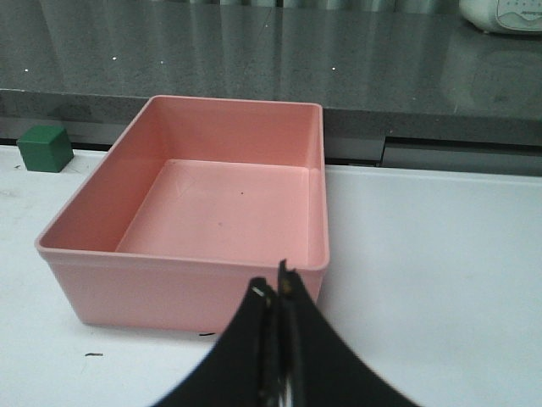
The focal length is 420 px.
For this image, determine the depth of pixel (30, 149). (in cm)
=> approx. 59.4 cm
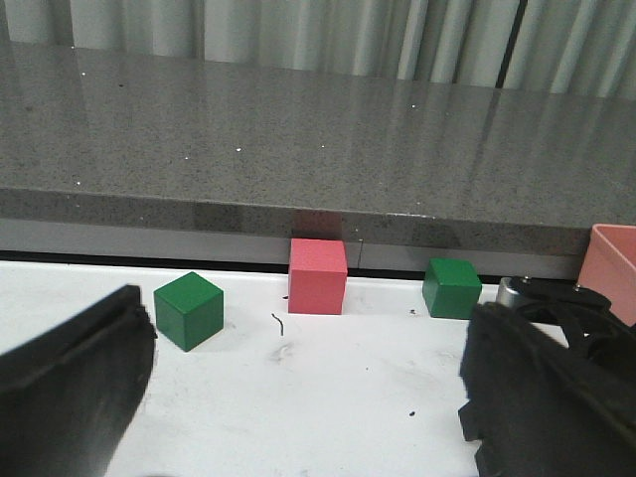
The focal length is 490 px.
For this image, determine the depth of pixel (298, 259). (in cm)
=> approx. 51.9 cm
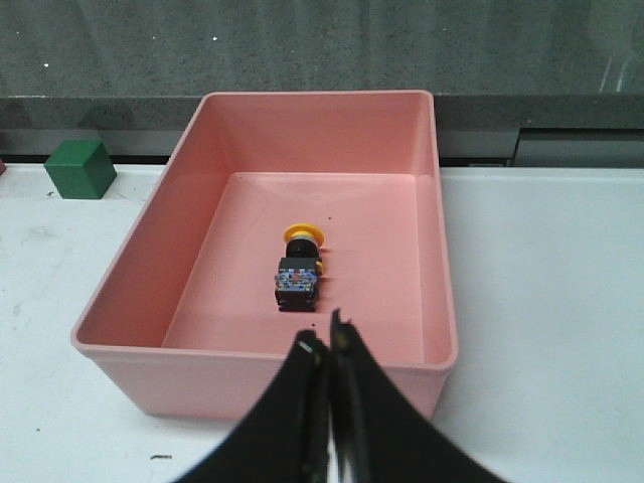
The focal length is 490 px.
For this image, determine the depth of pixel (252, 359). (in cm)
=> approx. 30.1 cm
